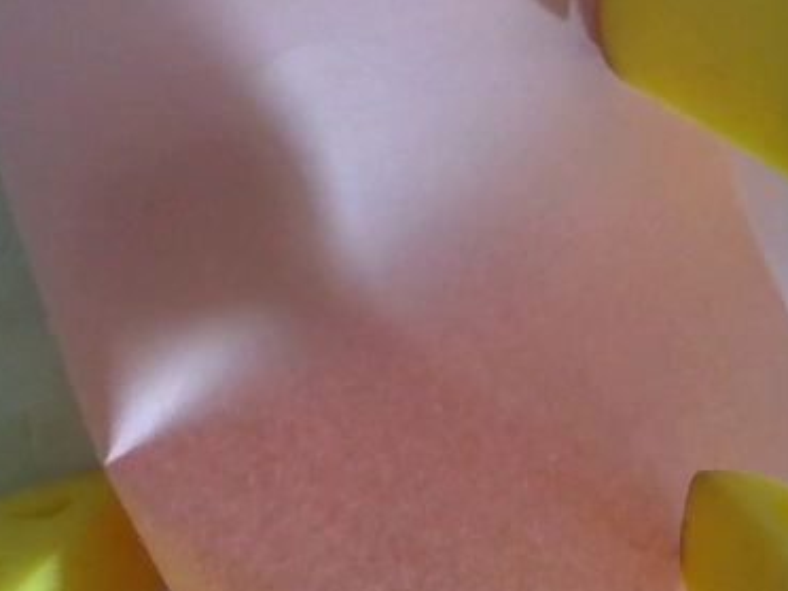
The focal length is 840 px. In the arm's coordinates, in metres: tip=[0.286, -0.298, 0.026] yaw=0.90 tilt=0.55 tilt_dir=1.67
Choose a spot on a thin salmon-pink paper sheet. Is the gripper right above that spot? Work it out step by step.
Thin salmon-pink paper sheet: pixel (418, 310)
Going straight down, the gripper lands at: (390, 481)
Gap right in the image ≈ 0.004 m
Gap up in the image ≈ 0.021 m
Image right, in the arm's axes = (cos(yaw), sin(yaw)) = (cos(0.90), sin(0.90)) = (0.622, 0.783)
Image up, in the arm's axes = (-sin(yaw), cos(yaw)) = (-0.783, 0.622)
Move = gap right × image right + gap up × image up = 0.004 × (0.622, 0.783) + 0.021 × (-0.783, 0.622) = (-0.014, 0.016) m
Goal = tip + move = (0.286, -0.298) + (-0.014, 0.016) = (0.272, -0.282) m
Length of the move = √((-0.014)² + 0.016²) = 0.021 m
Lined up (within 0.02 m)? 0.021 ≥ 0.02, so no
